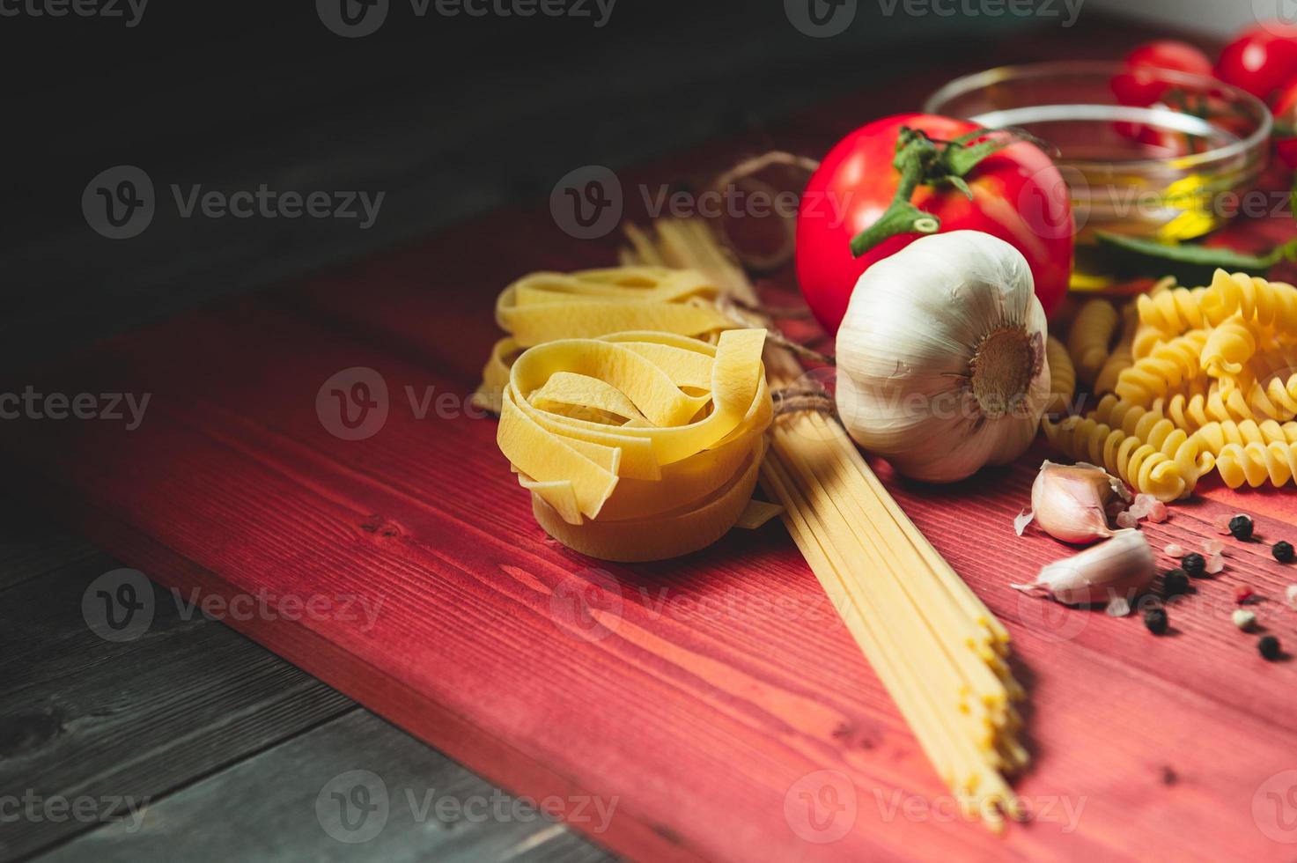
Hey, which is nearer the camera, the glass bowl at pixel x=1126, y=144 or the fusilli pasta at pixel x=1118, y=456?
the fusilli pasta

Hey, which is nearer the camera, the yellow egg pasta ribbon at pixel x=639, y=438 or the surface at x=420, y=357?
the yellow egg pasta ribbon at pixel x=639, y=438

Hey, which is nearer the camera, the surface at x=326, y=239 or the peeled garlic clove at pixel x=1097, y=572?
the peeled garlic clove at pixel x=1097, y=572

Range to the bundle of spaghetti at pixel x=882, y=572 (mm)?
430 mm

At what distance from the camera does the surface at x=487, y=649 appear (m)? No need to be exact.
0.43 m

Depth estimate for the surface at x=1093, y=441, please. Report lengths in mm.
475 mm

